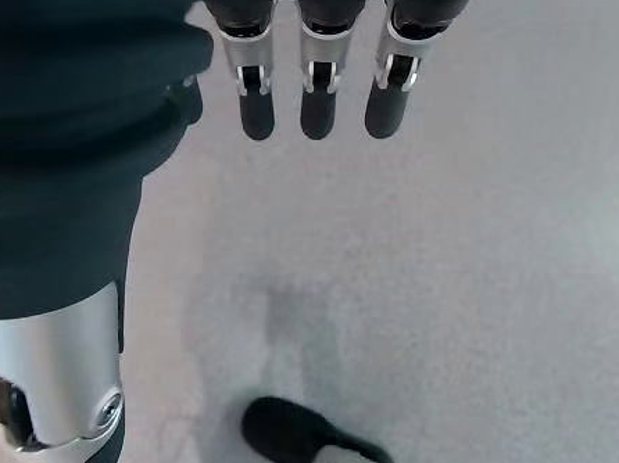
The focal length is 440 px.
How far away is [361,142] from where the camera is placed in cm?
70.1

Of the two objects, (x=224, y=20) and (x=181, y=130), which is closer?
(x=181, y=130)

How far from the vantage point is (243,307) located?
0.612 m

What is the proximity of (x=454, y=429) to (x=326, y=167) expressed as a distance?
403 millimetres

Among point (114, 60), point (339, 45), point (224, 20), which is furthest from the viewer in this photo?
point (339, 45)

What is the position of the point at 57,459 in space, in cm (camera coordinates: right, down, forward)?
(-5.8, 5.3, 9.7)

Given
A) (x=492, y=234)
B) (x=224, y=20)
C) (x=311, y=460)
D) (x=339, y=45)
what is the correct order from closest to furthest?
(x=224, y=20), (x=339, y=45), (x=311, y=460), (x=492, y=234)

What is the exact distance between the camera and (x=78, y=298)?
79 millimetres

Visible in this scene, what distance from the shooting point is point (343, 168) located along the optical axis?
0.686 m

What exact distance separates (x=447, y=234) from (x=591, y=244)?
0.207m

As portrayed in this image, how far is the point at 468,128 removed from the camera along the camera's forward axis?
0.721 metres

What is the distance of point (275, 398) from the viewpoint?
58.2 cm

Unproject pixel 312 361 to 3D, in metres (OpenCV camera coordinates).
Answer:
(0.004, 0.177, 0.600)

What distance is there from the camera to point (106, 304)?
8.5 cm

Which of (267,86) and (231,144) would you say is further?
(231,144)

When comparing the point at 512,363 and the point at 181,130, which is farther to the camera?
the point at 512,363

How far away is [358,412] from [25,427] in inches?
21.68

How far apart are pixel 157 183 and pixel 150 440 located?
1.173 ft

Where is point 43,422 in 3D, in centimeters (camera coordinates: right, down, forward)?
(-5.7, 4.1, 8.9)

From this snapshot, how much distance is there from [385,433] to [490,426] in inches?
5.42

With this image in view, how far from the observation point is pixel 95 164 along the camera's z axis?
6.4cm

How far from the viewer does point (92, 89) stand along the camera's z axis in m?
0.058

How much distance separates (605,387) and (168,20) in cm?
73.5
